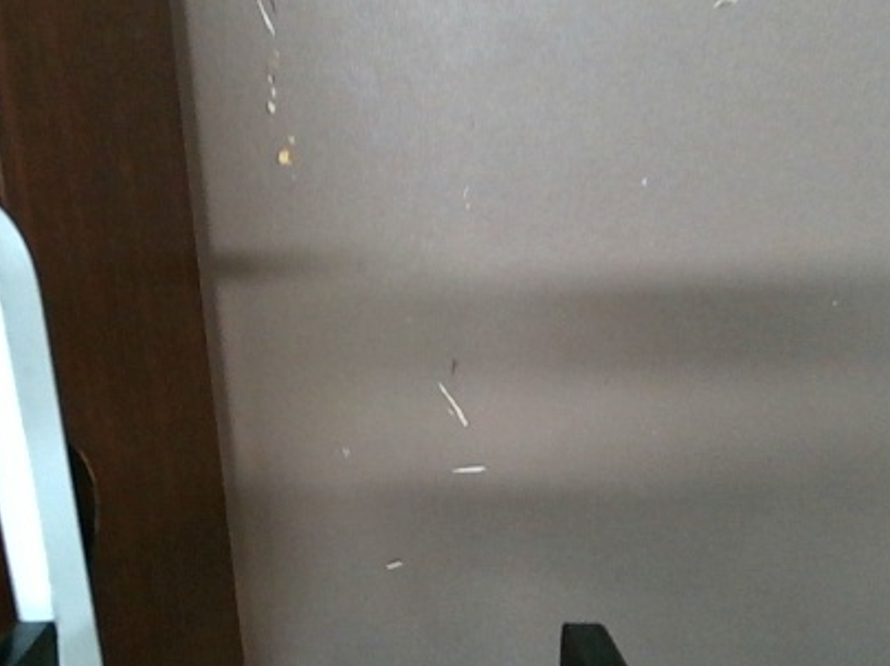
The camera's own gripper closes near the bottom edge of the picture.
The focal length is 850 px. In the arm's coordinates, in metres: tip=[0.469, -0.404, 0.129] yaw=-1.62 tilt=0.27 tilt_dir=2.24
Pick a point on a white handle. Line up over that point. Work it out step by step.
White handle: pixel (7, 423)
Spot straight below the gripper: (412, 403)
Gap right in the picture ≈ -0.042 m
Gap up in the picture ≈ 0.052 m, after correcting for the viewing angle (in raw pixels, the point is below the landing spot)
Picture right, in the arm's axes = (cos(yaw), sin(yaw)) = (cos(-1.62), sin(-1.62)) = (-0.049, -0.999)
Picture up, in the arm's axes = (-sin(yaw), cos(yaw)) = (0.999, -0.049)
Move = gap right × picture right + gap up × picture up = -0.042 × (-0.049, -0.999) + 0.052 × (0.999, -0.049) = (0.054, 0.039) m
Goal = tip + move = (0.469, -0.404) + (0.054, 0.039) = (0.523, -0.365) m
Distance to move = √(0.054² + 0.039²) = 0.067 m
Lined up before the move (within 0.02 m)? 0.067 ≥ 0.02, so no
